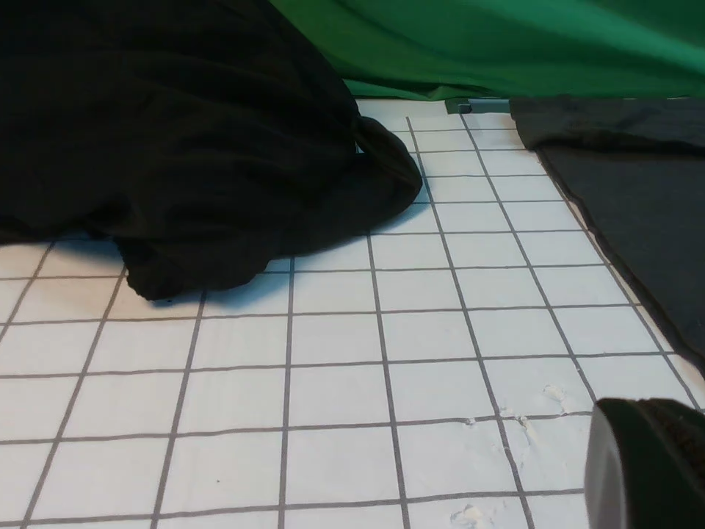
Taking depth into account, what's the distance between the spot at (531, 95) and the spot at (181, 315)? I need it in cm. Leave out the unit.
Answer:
40.2
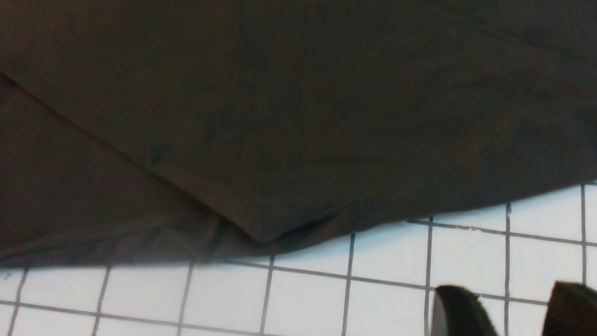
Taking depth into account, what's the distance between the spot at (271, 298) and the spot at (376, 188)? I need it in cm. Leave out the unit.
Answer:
9.4
